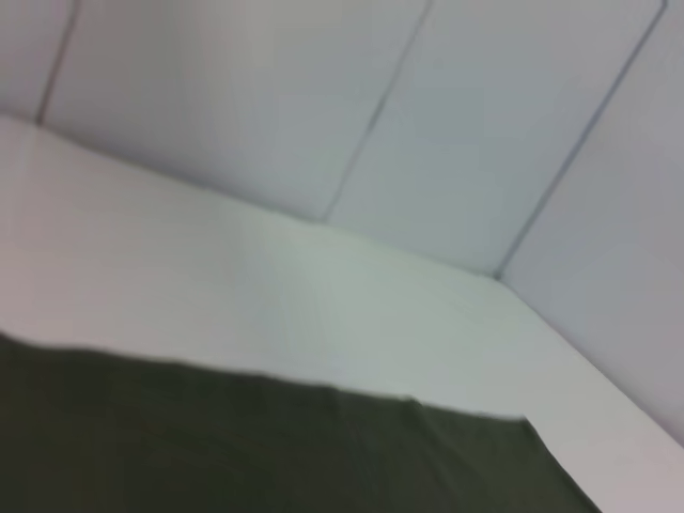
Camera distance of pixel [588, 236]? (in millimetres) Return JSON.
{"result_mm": 1045}
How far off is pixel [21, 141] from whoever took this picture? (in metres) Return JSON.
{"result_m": 0.701}
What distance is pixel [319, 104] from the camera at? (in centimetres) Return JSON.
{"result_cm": 86.4}
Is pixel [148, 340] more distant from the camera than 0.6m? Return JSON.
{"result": false}
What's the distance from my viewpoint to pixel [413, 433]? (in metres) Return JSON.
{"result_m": 0.547}
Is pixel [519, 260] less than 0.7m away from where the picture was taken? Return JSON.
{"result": false}
